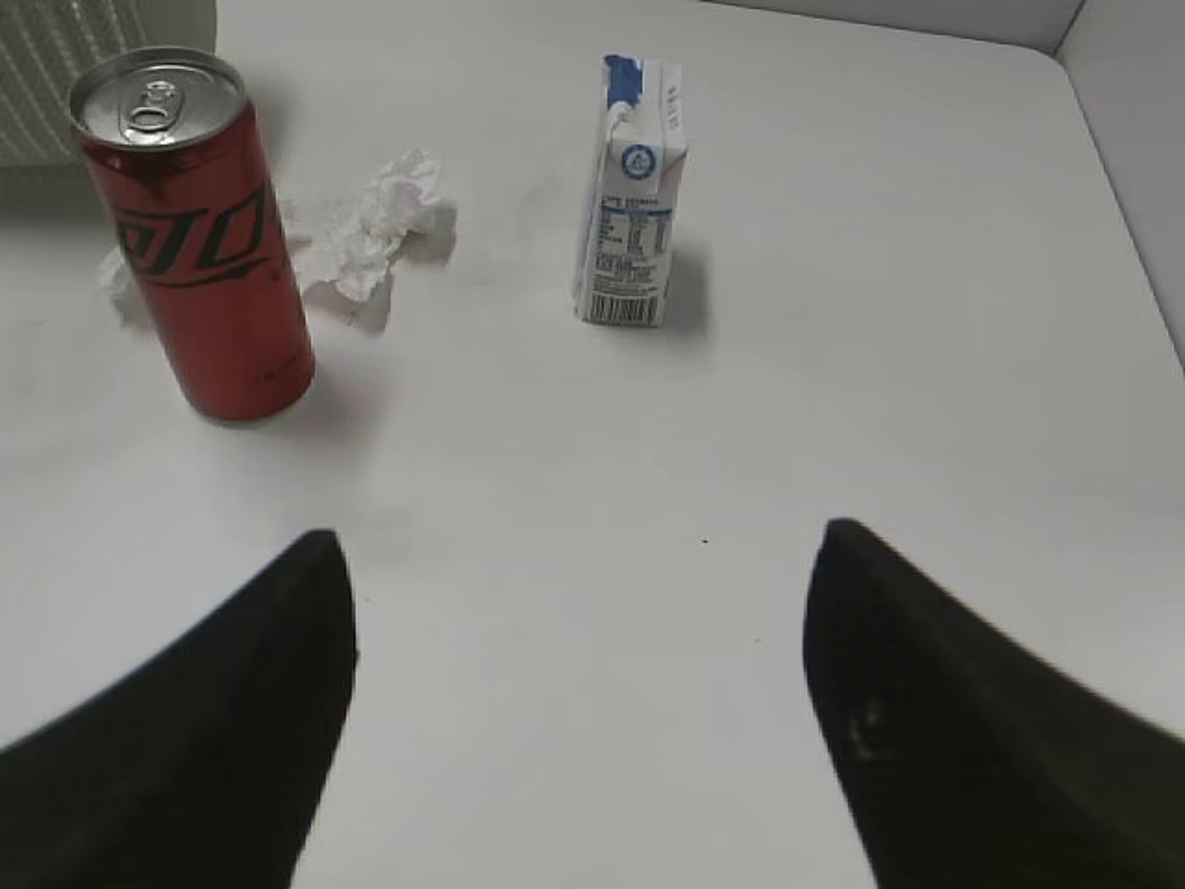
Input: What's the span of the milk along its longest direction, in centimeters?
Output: 11.5 cm
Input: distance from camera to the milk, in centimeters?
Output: 40.1 cm
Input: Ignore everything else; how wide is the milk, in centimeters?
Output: 3.5 cm
